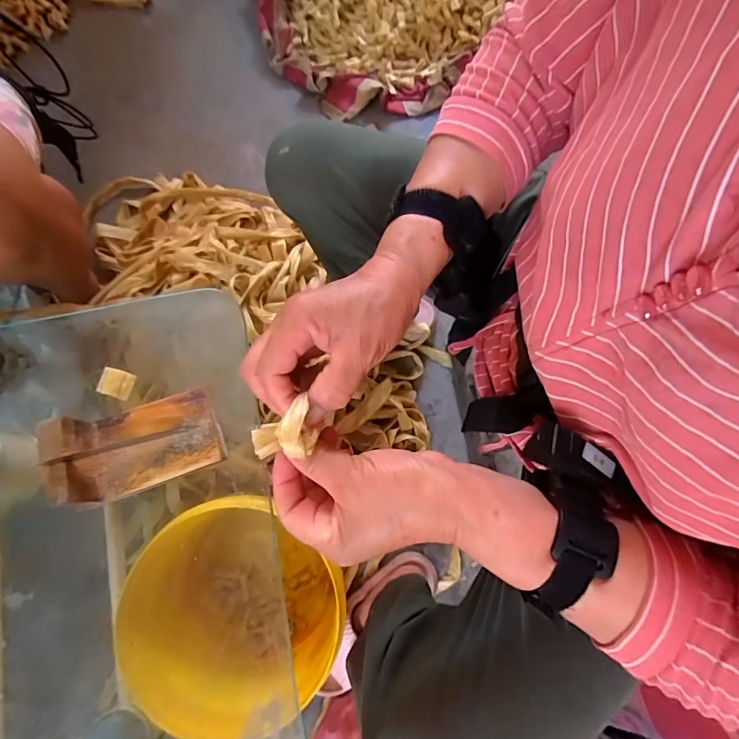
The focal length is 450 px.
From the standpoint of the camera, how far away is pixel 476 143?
0.975 feet

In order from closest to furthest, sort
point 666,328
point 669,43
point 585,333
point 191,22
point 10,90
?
point 669,43
point 666,328
point 585,333
point 10,90
point 191,22

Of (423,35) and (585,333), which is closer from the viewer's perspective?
(585,333)

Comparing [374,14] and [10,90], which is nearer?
[10,90]

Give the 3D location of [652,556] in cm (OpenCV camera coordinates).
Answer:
(16.3, 10.7, 26.3)

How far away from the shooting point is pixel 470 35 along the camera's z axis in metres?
1.015

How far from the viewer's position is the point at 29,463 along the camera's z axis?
0.475m

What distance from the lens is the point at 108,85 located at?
0.935 meters

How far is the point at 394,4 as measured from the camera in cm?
98.9

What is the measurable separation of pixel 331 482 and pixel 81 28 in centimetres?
124.8

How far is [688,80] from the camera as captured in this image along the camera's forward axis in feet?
0.555

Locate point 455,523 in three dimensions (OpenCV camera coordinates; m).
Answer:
(0.048, 0.085, 0.254)

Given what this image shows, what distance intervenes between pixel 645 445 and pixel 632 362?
43 mm

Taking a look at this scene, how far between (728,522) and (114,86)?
1208 mm

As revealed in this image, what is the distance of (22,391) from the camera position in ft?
2.200

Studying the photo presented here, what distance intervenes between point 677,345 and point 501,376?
0.188m

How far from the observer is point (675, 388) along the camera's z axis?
0.204 metres

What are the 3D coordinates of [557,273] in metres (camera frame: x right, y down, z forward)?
(0.115, -0.059, 0.275)

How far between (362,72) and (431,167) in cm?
86.5

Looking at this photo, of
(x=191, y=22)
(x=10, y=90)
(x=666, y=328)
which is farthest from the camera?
(x=191, y=22)

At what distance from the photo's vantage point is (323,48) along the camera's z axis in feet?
3.279

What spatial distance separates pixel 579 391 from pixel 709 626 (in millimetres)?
139

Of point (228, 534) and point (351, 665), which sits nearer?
point (351, 665)
